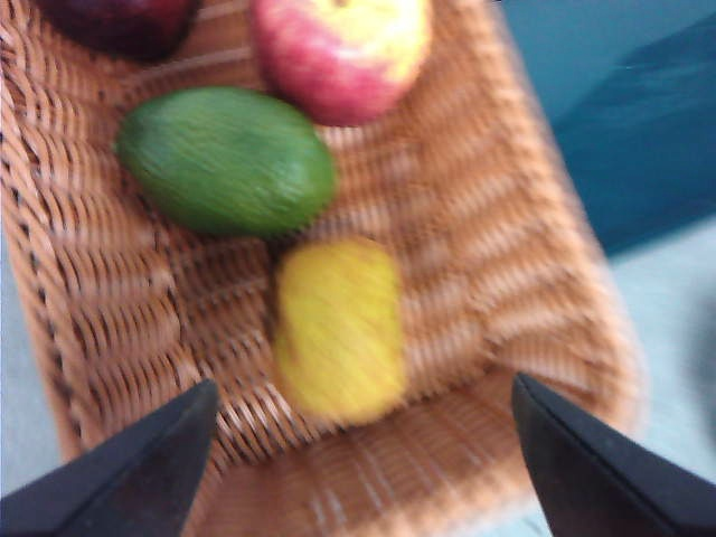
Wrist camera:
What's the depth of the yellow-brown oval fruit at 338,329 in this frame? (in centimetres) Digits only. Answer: 18.4
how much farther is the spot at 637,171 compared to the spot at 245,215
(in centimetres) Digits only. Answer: 8.2
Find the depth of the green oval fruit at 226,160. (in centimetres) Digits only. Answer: 18.5
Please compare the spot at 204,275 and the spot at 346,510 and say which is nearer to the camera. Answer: spot at 346,510
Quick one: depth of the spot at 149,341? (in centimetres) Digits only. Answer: 20.2
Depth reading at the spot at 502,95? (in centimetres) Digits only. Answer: 20.6
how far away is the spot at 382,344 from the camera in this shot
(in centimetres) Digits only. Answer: 18.5
